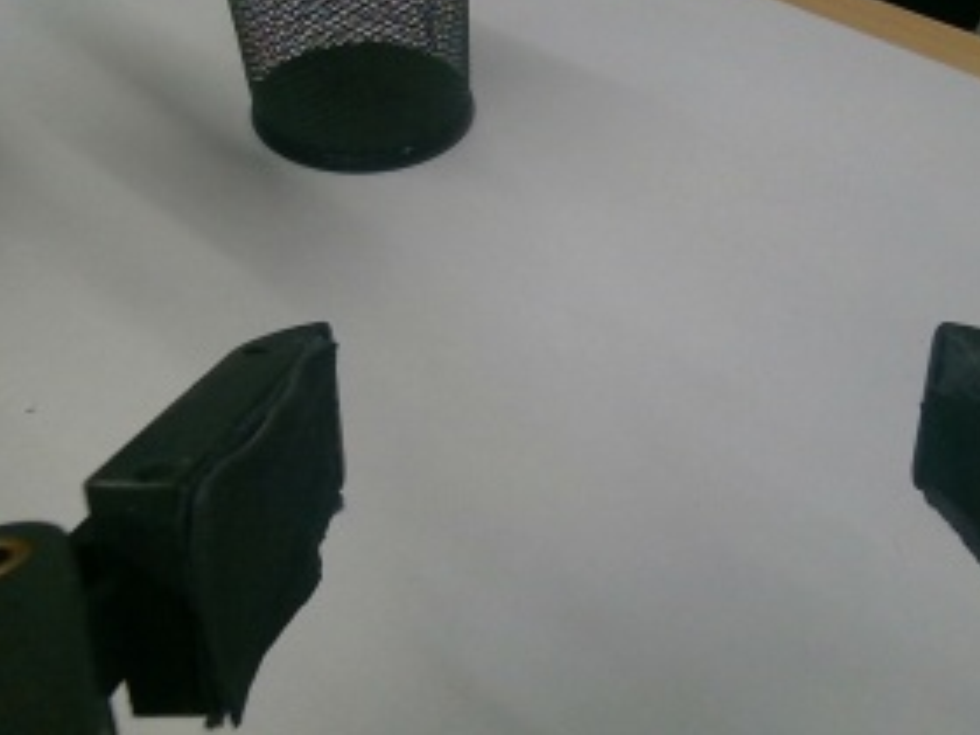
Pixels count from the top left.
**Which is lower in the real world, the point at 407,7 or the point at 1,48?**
point at 1,48

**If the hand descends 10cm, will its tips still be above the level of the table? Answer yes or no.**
No

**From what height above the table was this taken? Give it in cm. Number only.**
16.6

